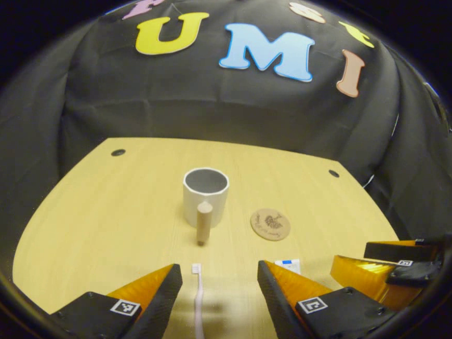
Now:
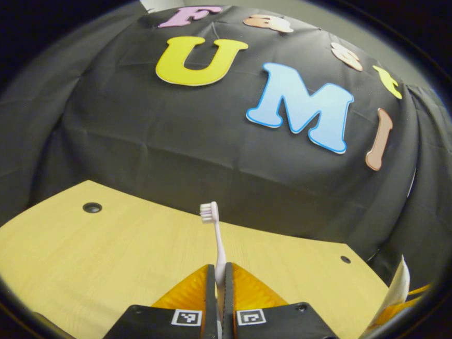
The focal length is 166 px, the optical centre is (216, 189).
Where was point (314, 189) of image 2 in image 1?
[285, 106]
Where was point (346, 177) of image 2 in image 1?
[320, 96]
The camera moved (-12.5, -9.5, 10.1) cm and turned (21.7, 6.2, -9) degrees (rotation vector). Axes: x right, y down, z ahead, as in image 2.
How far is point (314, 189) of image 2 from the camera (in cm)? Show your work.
Same point in image 1: (285, 106)
Lens distortion: too large to triangulate
Depth ≈ 54.2 cm
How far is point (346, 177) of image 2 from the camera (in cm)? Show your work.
Same point in image 1: (320, 96)
Lens distortion: too large to triangulate
Depth ≈ 52.7 cm
